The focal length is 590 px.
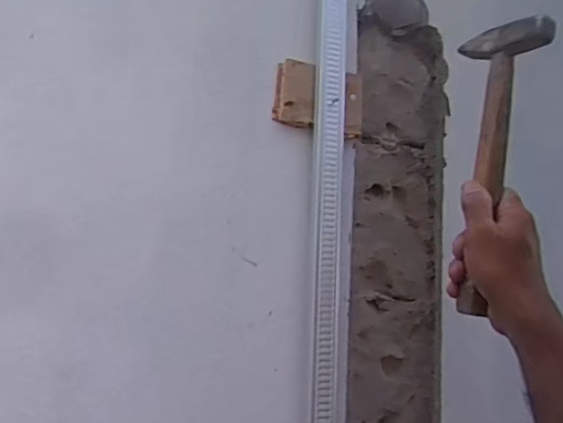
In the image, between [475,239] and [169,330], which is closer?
[475,239]

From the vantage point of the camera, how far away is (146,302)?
0.574 meters

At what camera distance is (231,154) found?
2.026 feet

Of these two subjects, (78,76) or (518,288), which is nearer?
(518,288)

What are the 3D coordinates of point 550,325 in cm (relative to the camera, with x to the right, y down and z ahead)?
(20.4, 8.7, 44.5)

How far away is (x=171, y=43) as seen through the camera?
24.54 inches

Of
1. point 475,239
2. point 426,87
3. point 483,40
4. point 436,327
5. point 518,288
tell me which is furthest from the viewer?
point 426,87

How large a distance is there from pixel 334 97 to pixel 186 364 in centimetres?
31.9

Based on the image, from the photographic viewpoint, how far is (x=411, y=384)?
662 millimetres

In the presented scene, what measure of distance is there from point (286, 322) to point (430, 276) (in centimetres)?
19.9

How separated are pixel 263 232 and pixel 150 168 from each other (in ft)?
0.431

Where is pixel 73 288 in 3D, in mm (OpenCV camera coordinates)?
(-192, 71, 550)

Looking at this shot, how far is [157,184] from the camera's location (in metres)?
0.595

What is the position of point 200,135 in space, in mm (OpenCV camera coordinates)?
(-85, -79, 616)

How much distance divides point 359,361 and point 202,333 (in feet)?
0.627

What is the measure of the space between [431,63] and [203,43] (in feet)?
1.003

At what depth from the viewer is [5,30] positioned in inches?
22.27

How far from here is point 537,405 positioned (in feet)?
1.486

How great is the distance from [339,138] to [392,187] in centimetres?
12.6

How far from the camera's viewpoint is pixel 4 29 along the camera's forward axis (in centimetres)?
56.5

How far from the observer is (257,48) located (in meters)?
0.652

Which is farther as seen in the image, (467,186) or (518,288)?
(467,186)

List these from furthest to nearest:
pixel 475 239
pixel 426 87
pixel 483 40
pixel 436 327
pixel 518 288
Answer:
pixel 426 87, pixel 436 327, pixel 483 40, pixel 475 239, pixel 518 288
